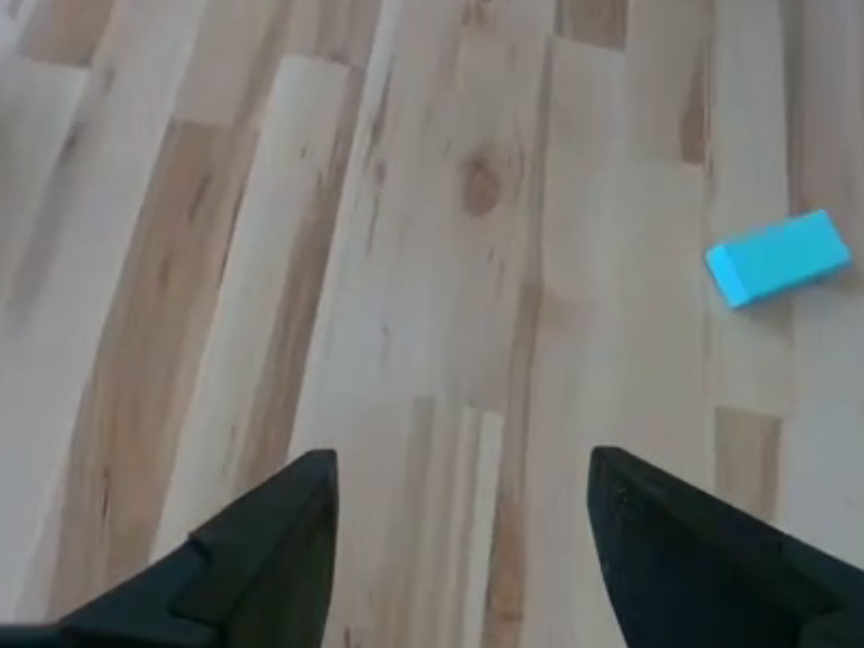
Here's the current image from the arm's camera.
<question>If the gripper shifted slightly left, as seen from its camera, would its distance to the teal rectangular block near (795, 251) become larger or smaller?
1) larger 2) smaller</question>
<answer>1) larger</answer>
<question>Which border of the frame, left or right, lies furthest from the teal rectangular block near (795, 251)?
1) right 2) left</question>
<answer>2) left</answer>
